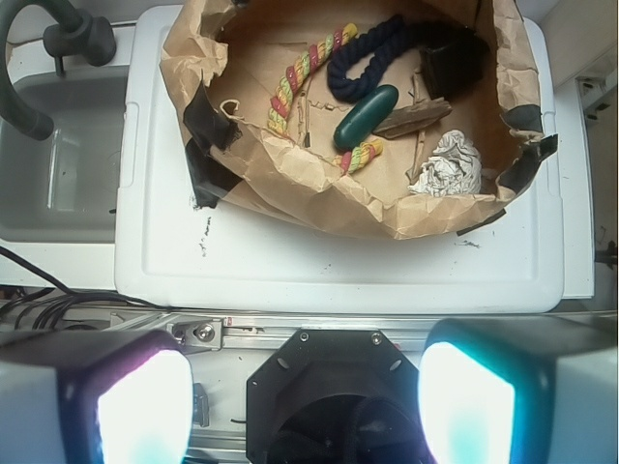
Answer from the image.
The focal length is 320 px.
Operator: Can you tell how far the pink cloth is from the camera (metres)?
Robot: I don't see any pink cloth in this image.
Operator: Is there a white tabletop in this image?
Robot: Yep.
